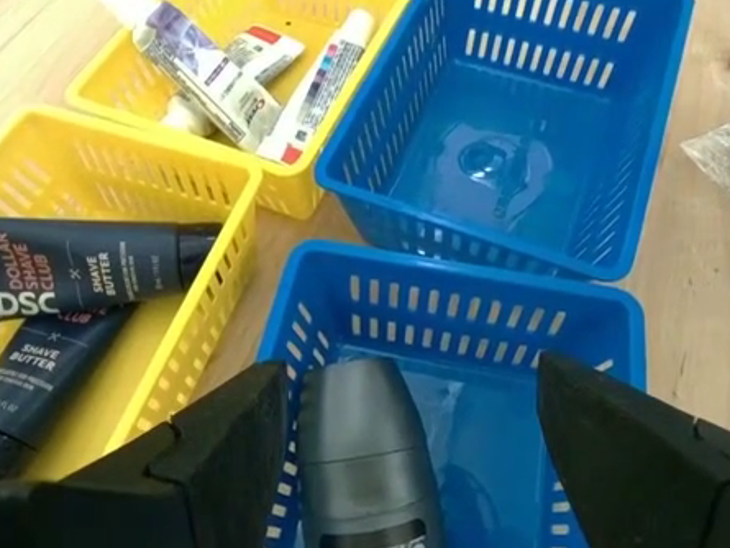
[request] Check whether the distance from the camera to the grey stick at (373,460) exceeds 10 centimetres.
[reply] yes
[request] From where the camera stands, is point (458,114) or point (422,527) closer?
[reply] point (422,527)
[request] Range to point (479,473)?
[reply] about 19.2 centimetres
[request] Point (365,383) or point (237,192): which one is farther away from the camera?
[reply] point (237,192)
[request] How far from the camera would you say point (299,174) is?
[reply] about 19.1 centimetres
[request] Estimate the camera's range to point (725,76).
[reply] about 27.8 centimetres
